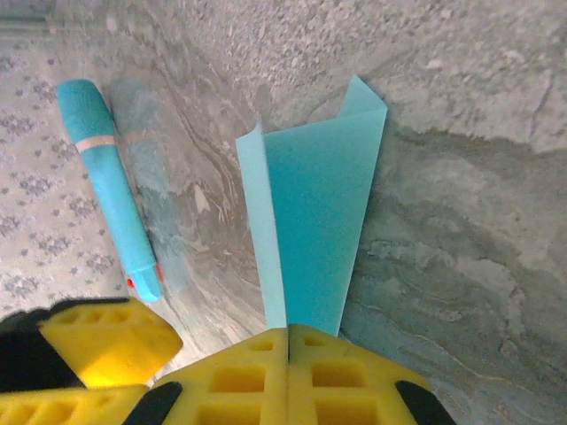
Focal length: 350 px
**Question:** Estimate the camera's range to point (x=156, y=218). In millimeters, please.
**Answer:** 318 millimeters, roughly.

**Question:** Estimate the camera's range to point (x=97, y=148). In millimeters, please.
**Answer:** 340 millimeters, roughly.

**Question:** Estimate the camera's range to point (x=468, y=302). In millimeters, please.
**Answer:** 81 millimeters, roughly.

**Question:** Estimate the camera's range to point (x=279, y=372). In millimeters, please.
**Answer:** 67 millimeters, roughly.

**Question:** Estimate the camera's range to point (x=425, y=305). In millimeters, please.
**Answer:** 92 millimeters, roughly.

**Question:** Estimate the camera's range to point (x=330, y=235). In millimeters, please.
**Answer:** 109 millimeters, roughly.

